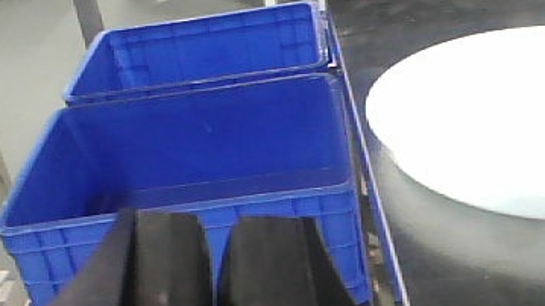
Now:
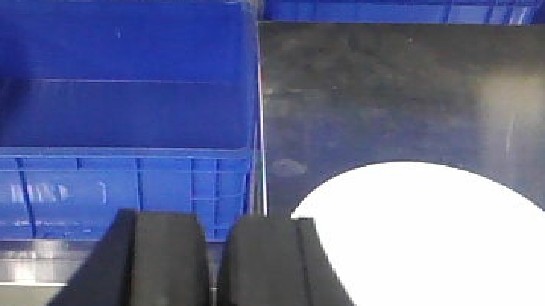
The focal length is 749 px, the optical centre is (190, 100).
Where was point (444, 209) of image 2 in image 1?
out of view
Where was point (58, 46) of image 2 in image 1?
[152, 151]
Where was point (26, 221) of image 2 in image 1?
hidden
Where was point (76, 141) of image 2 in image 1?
hidden
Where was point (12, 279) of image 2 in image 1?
out of view
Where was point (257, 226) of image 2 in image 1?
on the gripper
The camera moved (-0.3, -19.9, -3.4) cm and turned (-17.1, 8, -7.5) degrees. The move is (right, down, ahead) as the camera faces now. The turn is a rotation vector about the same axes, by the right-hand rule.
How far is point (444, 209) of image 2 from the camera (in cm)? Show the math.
Match in image 1: out of view, so can't triangulate
Depth by eye ≈ 48.6 cm
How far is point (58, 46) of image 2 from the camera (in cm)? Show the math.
Match in image 1: (152, 151)
Lens distortion: small
With the camera's turn undone = (152, 151) rotated by (17.1, -8, 7.5) degrees = (51, -89)
Disparity in y = -89 - 46 = -135 px
Pixels from centre = -89 - 100 = -189 px
Depth = (focal length · move down - pixels from centre · move ahead) / disparity = (749 · (-19.9) - (-189) · (-3.4)) / (-135) = (-14905.1 - 642.6) / (-135) = -15547.7 / (-135) = 115.2 cm
